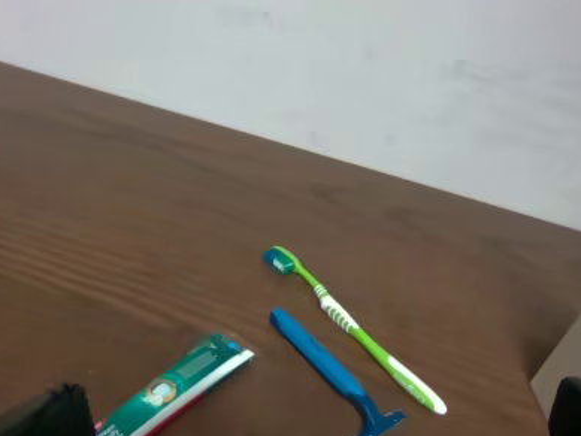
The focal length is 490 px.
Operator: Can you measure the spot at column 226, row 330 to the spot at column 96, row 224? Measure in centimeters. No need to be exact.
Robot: 15
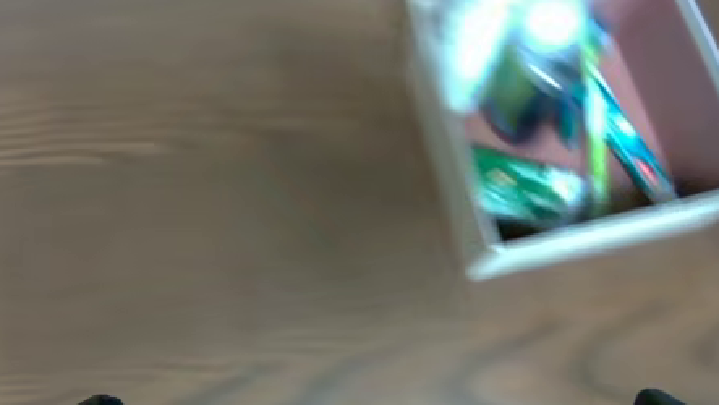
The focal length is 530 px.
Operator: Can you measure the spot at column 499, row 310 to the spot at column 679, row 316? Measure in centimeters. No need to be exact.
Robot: 14
